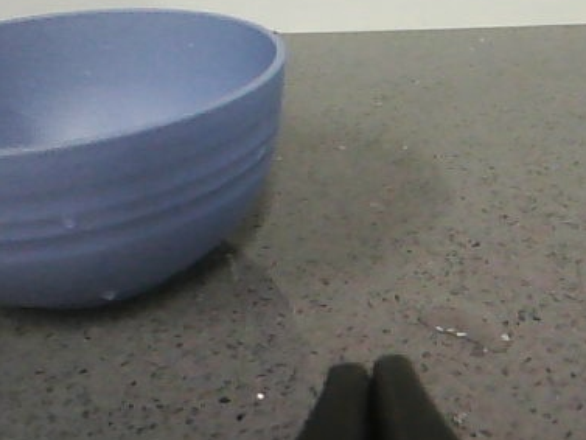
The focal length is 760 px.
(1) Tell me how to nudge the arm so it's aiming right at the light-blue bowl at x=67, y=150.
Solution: 0.076m left and 0.018m up
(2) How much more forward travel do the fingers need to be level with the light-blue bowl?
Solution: 0.085m
